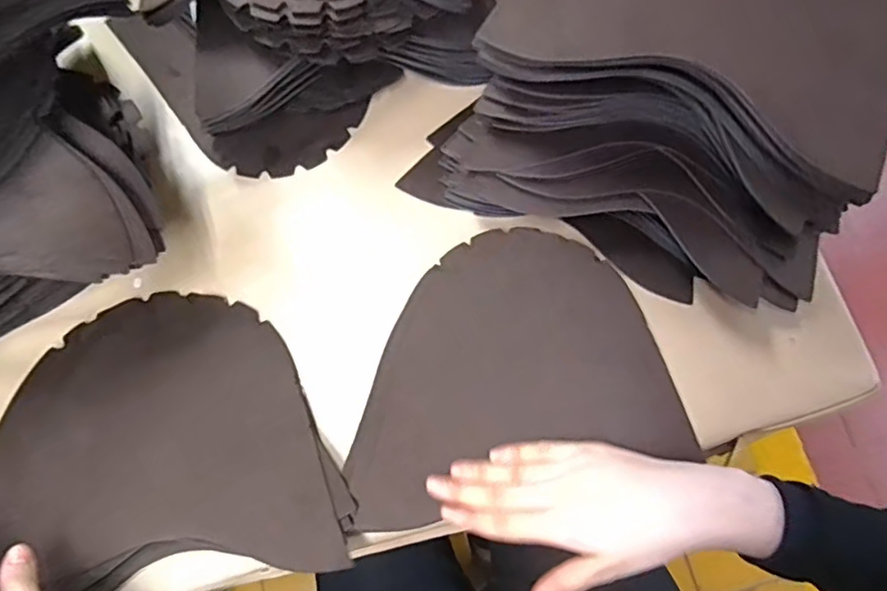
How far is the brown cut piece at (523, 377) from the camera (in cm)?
43.8
